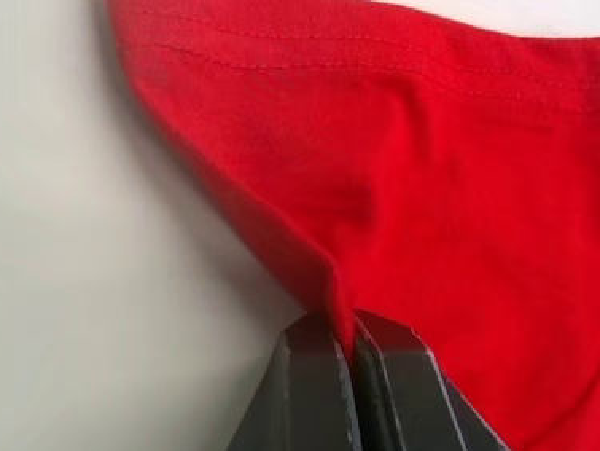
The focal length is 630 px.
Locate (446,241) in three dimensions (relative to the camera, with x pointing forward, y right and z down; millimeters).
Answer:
(113, 26, 3)

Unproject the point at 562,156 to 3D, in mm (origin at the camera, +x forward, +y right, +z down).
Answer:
(135, 55, -14)

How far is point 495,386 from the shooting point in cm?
9.9

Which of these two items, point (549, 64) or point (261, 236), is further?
point (549, 64)

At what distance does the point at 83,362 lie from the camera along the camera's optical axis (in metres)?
0.09

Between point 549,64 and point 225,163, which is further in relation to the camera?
point 549,64

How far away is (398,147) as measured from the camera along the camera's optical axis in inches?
4.63

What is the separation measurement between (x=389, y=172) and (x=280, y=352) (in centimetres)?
4.9

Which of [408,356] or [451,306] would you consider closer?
[408,356]

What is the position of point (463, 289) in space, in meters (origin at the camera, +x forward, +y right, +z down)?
(0.109, 0.028, 0.011)

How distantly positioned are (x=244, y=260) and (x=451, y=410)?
52 millimetres

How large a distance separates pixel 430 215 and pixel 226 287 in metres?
0.04

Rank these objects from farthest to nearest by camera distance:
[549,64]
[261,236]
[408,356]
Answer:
1. [549,64]
2. [261,236]
3. [408,356]

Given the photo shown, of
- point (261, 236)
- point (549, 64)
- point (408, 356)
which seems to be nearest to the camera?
point (408, 356)

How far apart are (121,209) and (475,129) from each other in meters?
0.07

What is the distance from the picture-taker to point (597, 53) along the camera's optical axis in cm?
14.7

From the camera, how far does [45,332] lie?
0.09 meters

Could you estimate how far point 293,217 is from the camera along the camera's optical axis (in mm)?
101

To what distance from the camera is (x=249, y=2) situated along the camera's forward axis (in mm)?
120

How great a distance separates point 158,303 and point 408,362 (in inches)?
1.73

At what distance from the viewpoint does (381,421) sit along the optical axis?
2.49 inches

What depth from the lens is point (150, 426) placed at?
0.09 m

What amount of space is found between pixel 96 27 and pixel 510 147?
3.35 inches
